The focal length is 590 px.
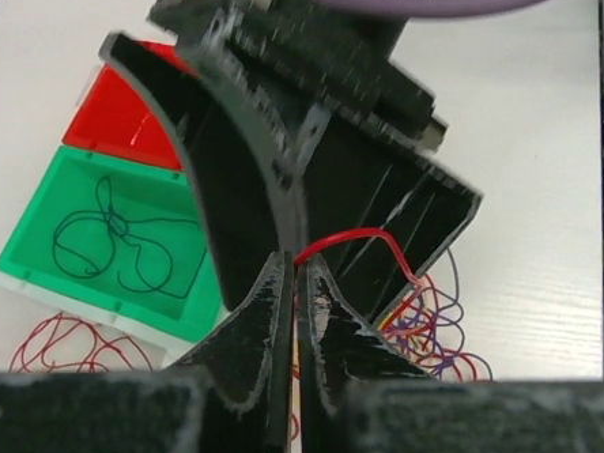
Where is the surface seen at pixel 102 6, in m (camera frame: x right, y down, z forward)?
(-0.240, -0.265, 0.690)

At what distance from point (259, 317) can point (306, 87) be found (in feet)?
0.218

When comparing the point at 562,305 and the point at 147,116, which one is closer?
the point at 562,305

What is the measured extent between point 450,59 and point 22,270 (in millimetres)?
425

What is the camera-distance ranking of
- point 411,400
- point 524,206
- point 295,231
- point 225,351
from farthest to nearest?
point 524,206, point 295,231, point 225,351, point 411,400

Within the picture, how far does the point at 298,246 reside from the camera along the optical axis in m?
0.167

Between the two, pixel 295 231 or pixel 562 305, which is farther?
pixel 562 305

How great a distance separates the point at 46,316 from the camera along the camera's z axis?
53.9 centimetres

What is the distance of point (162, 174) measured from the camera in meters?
0.484

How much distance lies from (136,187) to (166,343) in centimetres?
14.6

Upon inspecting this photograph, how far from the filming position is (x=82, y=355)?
1.710 feet

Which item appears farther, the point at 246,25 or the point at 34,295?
the point at 34,295

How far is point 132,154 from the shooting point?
49.7cm

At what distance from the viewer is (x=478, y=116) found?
52.8 cm

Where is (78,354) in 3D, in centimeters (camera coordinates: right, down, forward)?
(-19.7, 11.2, 52.3)

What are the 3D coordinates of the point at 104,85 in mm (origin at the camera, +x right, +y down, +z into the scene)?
(-185, -133, 542)

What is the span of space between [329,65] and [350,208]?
0.146 feet

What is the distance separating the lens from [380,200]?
0.174 meters

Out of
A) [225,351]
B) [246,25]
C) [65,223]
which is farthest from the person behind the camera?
[65,223]

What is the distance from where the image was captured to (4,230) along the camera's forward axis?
0.594 meters

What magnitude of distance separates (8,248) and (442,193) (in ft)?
1.393

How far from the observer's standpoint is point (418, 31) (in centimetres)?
57.7

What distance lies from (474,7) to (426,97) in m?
0.031
